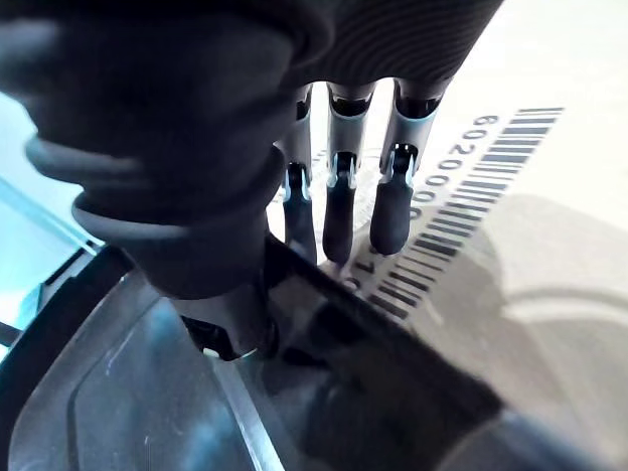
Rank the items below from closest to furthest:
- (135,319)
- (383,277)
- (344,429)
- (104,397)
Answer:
(344,429) < (383,277) < (104,397) < (135,319)

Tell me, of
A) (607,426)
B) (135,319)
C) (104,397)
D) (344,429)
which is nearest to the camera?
(607,426)

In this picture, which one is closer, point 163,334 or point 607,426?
point 607,426

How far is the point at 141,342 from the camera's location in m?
0.17

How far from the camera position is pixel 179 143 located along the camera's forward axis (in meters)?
0.05

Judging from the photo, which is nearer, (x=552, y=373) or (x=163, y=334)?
(x=552, y=373)

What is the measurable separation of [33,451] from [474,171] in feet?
0.84

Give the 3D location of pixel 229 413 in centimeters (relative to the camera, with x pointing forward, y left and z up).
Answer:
(10.9, 3.1, -6.5)

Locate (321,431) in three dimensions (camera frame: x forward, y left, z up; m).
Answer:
(0.093, -0.002, -0.061)

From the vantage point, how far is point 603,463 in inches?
2.43

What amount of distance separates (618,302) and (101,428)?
0.651 feet

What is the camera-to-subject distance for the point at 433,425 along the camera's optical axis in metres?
0.08

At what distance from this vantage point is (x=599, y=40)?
137 millimetres

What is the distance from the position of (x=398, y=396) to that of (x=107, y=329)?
0.600ft

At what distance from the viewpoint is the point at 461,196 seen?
0.13 metres

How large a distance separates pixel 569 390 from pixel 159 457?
0.14m

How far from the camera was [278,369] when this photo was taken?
0.11m

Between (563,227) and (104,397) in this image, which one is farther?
(104,397)

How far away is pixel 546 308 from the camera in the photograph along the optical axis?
3.29 inches

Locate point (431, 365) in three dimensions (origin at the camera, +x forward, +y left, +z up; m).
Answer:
(0.093, -0.036, -0.040)

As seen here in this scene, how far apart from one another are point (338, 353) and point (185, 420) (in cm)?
7.2

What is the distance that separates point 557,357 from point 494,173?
75mm

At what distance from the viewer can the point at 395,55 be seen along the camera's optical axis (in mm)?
60
